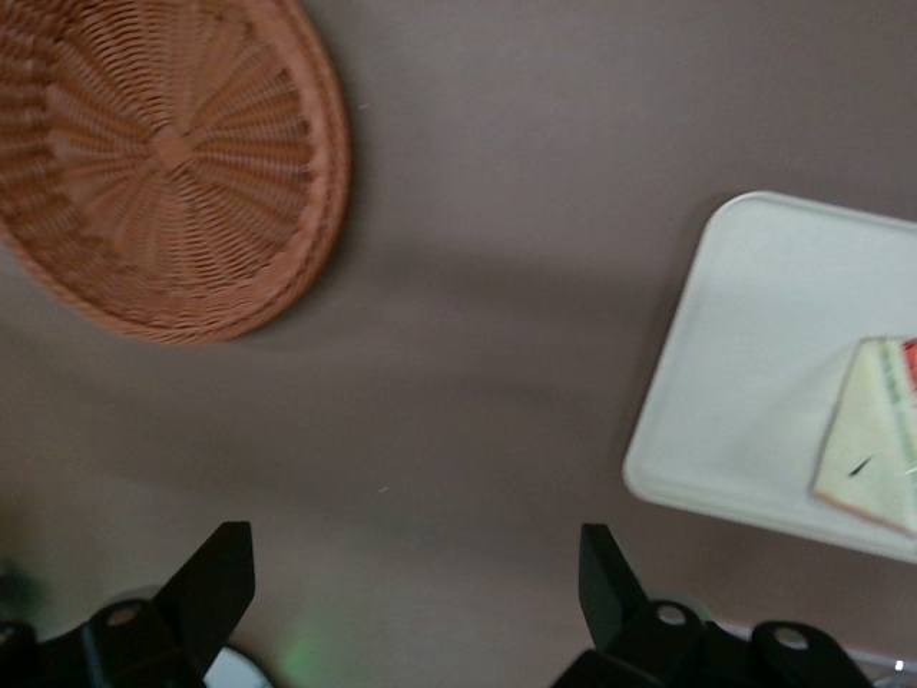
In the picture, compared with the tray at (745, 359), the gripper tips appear lower.
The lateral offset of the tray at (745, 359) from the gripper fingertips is 24.1 cm to the right.
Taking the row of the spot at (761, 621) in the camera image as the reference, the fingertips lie above it.
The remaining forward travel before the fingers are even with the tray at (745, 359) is 28.2 cm.
